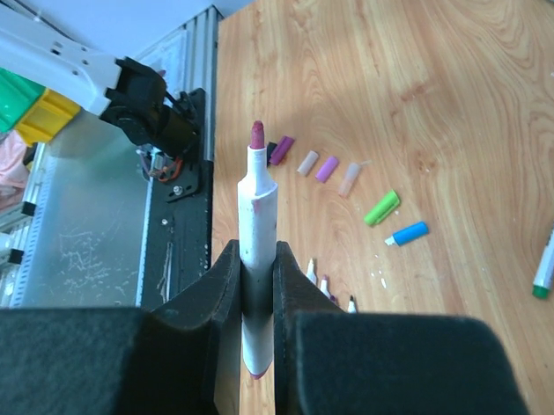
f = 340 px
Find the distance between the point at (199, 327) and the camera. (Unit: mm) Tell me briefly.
Measured from the camera, the point at (199, 327) is 53 mm away.
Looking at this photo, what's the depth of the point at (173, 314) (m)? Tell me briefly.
The point at (173, 314) appears at a camera distance of 0.071 m.
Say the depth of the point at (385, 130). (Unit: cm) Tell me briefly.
The estimated depth of the point at (385, 130) from the camera is 37.6 cm.
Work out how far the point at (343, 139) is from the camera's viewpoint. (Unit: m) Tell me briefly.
The distance from the camera to the point at (343, 139) is 0.402 m.
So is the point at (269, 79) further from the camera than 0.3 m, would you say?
yep
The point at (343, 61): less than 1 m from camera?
yep
